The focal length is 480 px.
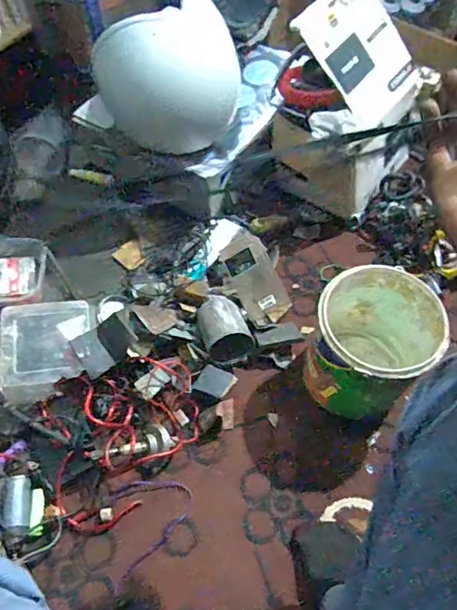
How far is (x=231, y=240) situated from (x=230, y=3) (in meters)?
0.517

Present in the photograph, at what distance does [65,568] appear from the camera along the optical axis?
25.55 inches

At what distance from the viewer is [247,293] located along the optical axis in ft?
2.906

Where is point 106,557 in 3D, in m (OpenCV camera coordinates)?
(-0.176, 0.363, 0.668)

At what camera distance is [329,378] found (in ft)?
2.542

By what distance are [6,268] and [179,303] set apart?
0.328 meters

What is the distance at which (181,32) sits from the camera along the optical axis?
0.832m

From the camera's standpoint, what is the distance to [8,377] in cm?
76.2

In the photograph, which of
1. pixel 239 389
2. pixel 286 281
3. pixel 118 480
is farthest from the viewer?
pixel 286 281

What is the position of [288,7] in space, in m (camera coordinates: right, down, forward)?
(0.136, -0.670, 1.119)

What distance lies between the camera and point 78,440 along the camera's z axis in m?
0.736

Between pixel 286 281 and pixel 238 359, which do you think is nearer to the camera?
pixel 238 359

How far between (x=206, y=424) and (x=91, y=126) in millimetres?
608

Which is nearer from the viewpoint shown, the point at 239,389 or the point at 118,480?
the point at 118,480

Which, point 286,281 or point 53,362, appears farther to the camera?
point 286,281

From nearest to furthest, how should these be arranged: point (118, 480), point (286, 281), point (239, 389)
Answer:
point (118, 480) → point (239, 389) → point (286, 281)

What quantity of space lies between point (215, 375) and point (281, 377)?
133mm

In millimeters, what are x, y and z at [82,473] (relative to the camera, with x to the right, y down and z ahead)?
(-224, 259, 721)

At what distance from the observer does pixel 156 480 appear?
731 mm

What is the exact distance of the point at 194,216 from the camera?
97.3 cm

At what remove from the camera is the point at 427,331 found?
29.41 inches

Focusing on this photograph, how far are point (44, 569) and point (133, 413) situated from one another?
9.58 inches

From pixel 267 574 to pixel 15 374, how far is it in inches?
19.42
